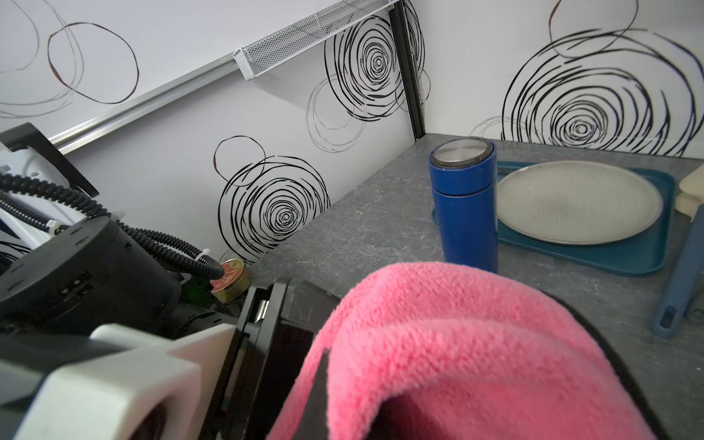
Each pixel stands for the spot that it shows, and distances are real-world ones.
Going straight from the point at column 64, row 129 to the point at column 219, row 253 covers 36.0 cm.
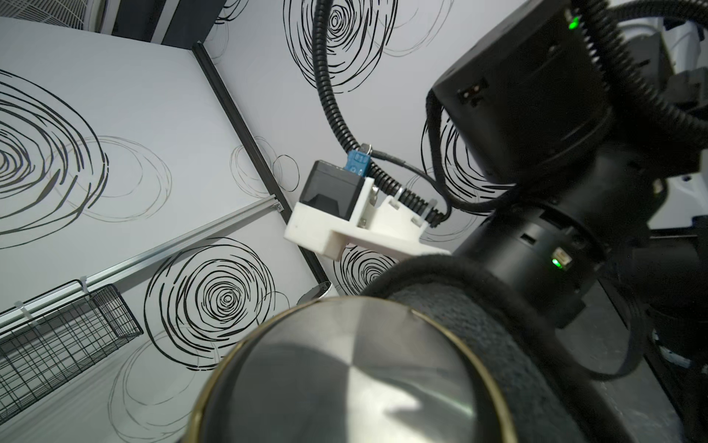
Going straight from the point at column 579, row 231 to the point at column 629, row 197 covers 2.5 cm.
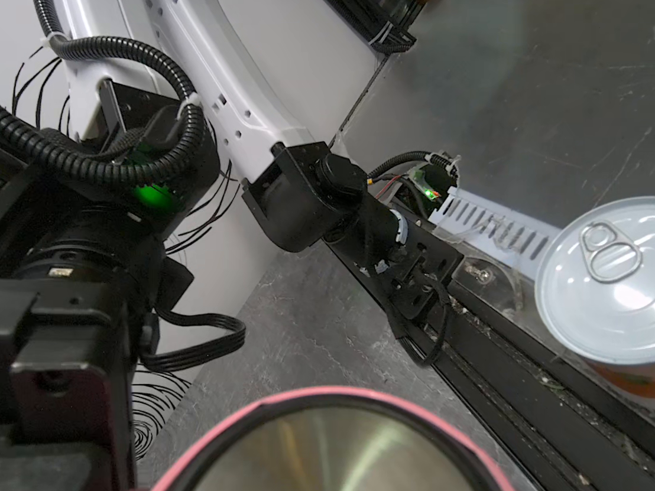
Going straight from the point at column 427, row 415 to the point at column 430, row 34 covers 60.6 cm.
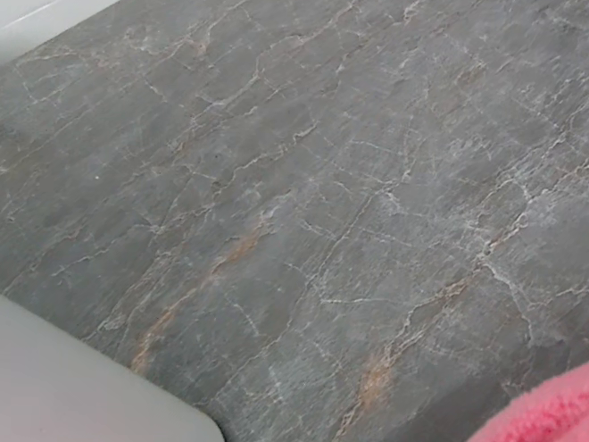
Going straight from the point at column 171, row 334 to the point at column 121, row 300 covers 3.9 cm.
